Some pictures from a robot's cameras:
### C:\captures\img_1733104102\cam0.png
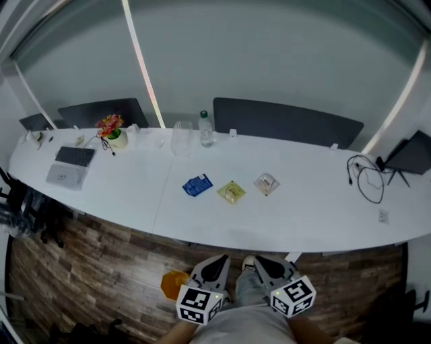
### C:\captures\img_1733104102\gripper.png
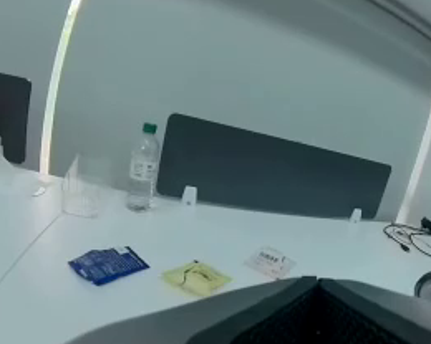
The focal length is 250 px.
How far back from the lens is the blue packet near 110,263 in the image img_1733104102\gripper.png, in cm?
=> ~44.7cm
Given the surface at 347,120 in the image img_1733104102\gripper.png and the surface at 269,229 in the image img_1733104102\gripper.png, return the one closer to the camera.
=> the surface at 269,229 in the image img_1733104102\gripper.png
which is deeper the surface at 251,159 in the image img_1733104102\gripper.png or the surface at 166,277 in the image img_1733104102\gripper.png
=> the surface at 251,159 in the image img_1733104102\gripper.png
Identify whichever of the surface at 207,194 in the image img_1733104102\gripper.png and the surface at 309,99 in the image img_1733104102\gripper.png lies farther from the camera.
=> the surface at 309,99 in the image img_1733104102\gripper.png
